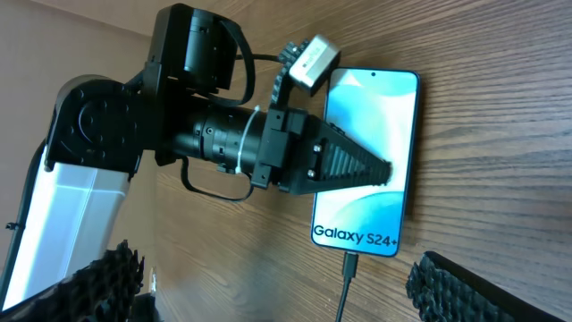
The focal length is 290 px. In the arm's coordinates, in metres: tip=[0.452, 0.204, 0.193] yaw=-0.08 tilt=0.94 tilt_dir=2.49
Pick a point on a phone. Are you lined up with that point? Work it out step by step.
Phone: at (372, 98)
Going straight down, the gripper lands at: (478, 209)
Offset right in the picture ≈ -0.065 m
Offset up in the picture ≈ 0.090 m
Picture right, in the arm's axes = (cos(yaw), sin(yaw)) = (cos(-0.08), sin(-0.08)) = (0.997, -0.080)
Picture up, in the arm's axes = (-sin(yaw), cos(yaw)) = (0.080, 0.997)
Move = offset right * picture right + offset up * picture up = -0.065 * (0.997, -0.080) + 0.090 * (0.080, 0.997) = (-0.058, 0.095) m
New position = tip + move = (0.452, 0.204) + (-0.058, 0.095) = (0.394, 0.299) m
Distance to move = sqrt((-0.058)^2 + 0.095^2) = 0.111 m
Lined up (within 0.02 m)? 0.111 >= 0.02, so no
